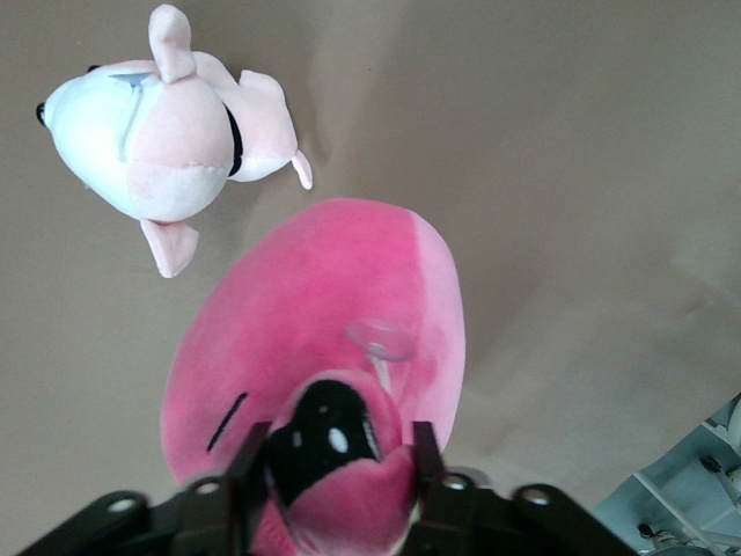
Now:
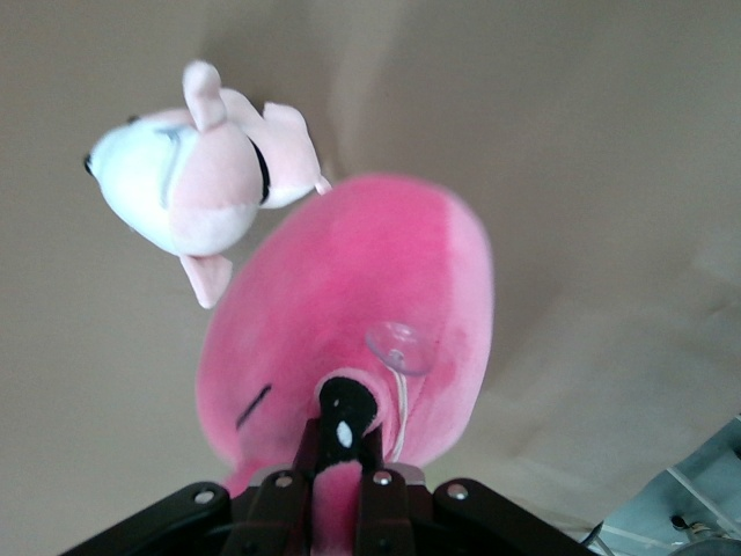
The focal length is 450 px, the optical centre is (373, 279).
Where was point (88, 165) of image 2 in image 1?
[41, 114]
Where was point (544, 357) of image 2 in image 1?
[521, 352]
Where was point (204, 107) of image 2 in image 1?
[170, 54]
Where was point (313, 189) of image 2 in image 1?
[289, 163]
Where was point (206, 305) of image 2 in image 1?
[168, 274]
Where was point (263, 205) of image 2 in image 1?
[234, 176]
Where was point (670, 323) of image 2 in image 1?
[647, 322]
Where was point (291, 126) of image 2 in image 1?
[267, 95]
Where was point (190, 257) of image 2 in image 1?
[151, 222]
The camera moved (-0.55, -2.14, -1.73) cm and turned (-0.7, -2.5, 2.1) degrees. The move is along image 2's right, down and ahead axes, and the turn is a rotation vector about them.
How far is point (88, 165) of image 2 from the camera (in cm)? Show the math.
Same point in image 1: (41, 114)
Lens distortion: small
Corrected for the turn = (41, 114) rotated by (0.7, 2.5, -2.1) degrees = (63, 125)
Parallax in y = 125 - 165 = -40 px
Pixels from centre = 125 - 279 = -154 px
Depth = (focal length · move down - pixels from centre · move ahead) / parallax = (450 · (-2.14) - (-154) · (-1.73)) / (-40) = (-963 - 266.42) / (-40) = -1229.42 / (-40) = 30.7 cm
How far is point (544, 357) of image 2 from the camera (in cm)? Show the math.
Same point in image 1: (521, 352)
Lens distortion: small
Corrected for the turn = (521, 352) rotated by (0.7, 2.5, -2.1) degrees = (545, 342)
Parallax in y = 342 - 357 = -15 px
Pixels from centre = 342 - 279 = 63 px
Depth = (focal length · move down - pixels from centre · move ahead) / parallax = (450 · (-2.14) - 63 · (-1.73)) / (-15) = (-963 - (-108.99)) / (-15) = -854.01 / (-15) = 56.9 cm
